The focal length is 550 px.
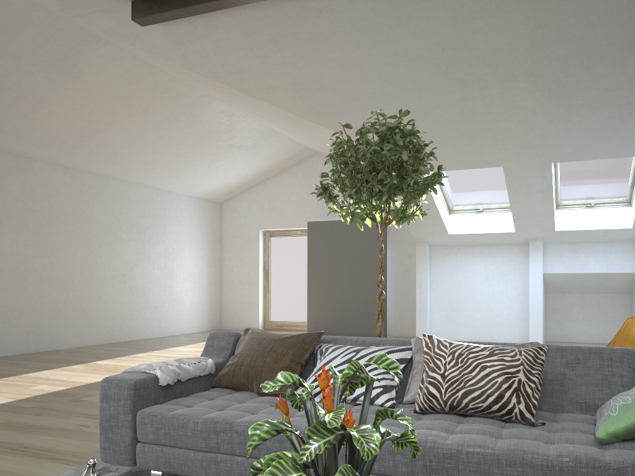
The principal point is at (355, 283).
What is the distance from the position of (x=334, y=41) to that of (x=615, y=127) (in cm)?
319

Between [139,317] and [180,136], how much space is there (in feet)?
10.9

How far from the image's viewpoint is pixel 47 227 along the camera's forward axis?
8.07 metres

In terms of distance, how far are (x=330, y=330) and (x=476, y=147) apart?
5.19m

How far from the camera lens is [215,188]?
1116cm

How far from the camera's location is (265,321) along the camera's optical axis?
11.9 meters

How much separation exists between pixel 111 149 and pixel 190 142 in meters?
1.22

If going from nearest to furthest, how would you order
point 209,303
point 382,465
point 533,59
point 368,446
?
point 368,446
point 382,465
point 533,59
point 209,303

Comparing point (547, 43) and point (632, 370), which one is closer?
point (632, 370)

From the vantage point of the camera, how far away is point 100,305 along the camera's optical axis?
29.4ft

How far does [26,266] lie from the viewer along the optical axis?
7765mm

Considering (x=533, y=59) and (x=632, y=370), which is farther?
(x=533, y=59)

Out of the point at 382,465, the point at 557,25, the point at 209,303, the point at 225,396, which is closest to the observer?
the point at 382,465

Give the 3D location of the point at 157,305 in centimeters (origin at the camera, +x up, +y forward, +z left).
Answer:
(-40, 1023, 368)

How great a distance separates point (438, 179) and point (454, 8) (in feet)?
8.39

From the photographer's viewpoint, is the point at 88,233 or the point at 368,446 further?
the point at 88,233

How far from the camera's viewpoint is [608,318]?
9247 mm

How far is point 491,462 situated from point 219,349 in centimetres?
184

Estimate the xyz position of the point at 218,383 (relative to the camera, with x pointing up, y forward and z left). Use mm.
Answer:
(-538, 2949, 734)

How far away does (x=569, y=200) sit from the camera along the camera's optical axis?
27.1 feet

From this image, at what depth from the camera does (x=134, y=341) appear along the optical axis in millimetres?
9407

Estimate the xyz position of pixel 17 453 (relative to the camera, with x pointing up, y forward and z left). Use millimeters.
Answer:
(-972, 3140, 1931)

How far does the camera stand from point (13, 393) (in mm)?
4906
